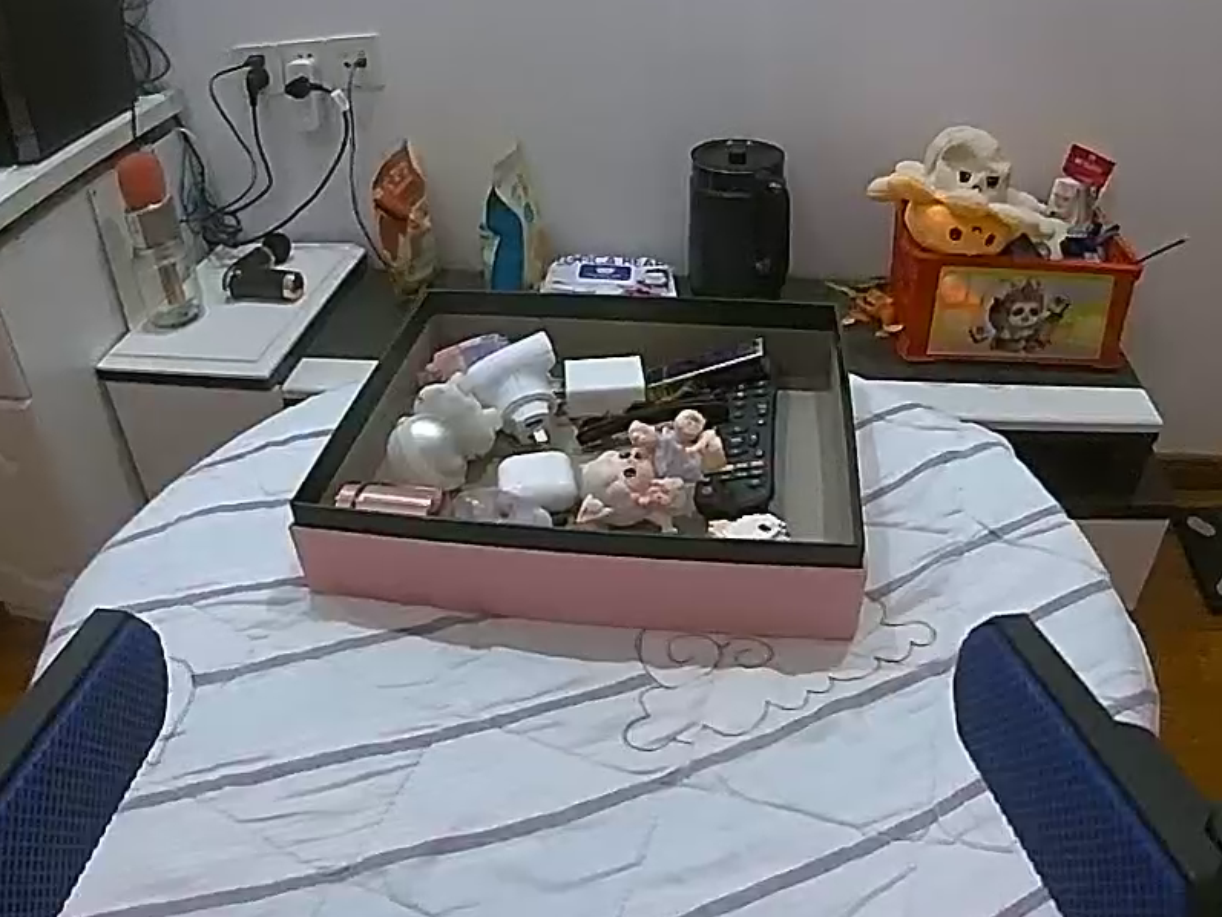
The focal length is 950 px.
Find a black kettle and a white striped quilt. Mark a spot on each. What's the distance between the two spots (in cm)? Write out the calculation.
Black kettle: pixel (738, 221), depth: about 125.8 cm
White striped quilt: pixel (574, 839), depth: about 34.7 cm
Difference across the image: about 44.7 cm
Depth difference = 125.8 - 34.7 = 91.1 cm
Straight-line distance = sqrt(difference across the image^2 + depth difference^2) = sqrt(44.7^2 + 91.1^2) = 101.5 cm
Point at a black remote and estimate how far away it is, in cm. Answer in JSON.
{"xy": [742, 448], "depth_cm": 53.6}
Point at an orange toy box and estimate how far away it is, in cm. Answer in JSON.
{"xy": [1014, 302], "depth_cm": 114.1}
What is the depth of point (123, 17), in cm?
132.4
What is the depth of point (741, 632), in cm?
43.8
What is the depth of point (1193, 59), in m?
1.135
